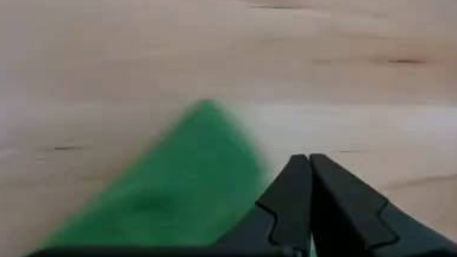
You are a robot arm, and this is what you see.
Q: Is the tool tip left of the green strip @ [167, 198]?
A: no
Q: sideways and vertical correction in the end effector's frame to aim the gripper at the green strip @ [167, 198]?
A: It's 2.2 in left and 1.3 in down.
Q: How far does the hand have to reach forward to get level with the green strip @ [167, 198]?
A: That'd be 1.5 in.
